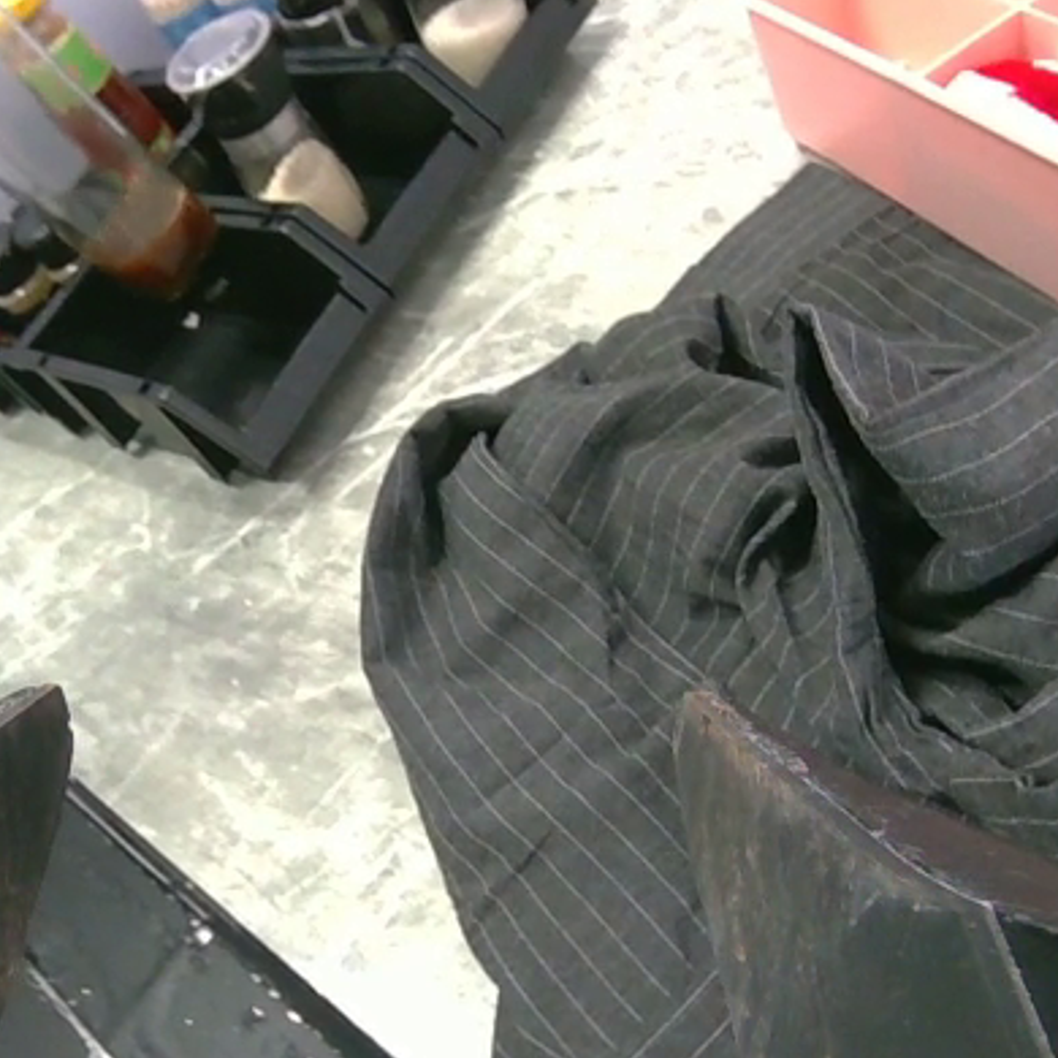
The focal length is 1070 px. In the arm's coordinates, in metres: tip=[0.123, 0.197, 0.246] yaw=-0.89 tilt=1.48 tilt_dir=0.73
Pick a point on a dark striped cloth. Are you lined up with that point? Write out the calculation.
Dark striped cloth: pixel (921, 470)
Going straight down, the gripper lands at: (746, 1042)
Error right in the image ≈ 0.088 m
Error up in the image ≈ 0.107 m
Image right, in the arm's axes = (cos(yaw), sin(yaw)) = (cos(-0.89), sin(-0.89)) = (0.629, -0.777)
Image up, in the arm's axes = (-sin(yaw), cos(yaw)) = (0.777, 0.629)
Move = error right × image right + error up × image up = 0.088 × (0.629, -0.777) + 0.107 × (0.777, 0.629) = (0.138, -0.001) m
Target = tip + move = (0.123, 0.197) + (0.138, -0.001) = (0.261, 0.196) m
Length of the move = √(0.138² + (-0.001)²) = 0.138 m
Lined up (within 0.02 m)? 0.138 ≥ 0.02, so no
